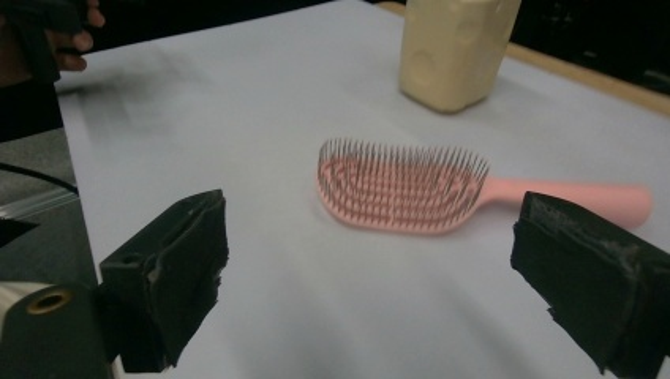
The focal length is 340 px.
Pixel (161, 190) appears at a camera distance of 27.1 centimetres.
The scene depth at pixel (601, 213) is 22.7 centimetres.
Of pixel (301, 245) and pixel (632, 166), the one nearer the lens is pixel (301, 245).
In the real scene, pixel (351, 277) and pixel (601, 213) are separated by 17.2 centimetres, point to point.
The distance from pixel (242, 93) to pixel (632, 166) is 37.7 centimetres.
Pixel (242, 93) sits 38.4 centimetres from the camera.
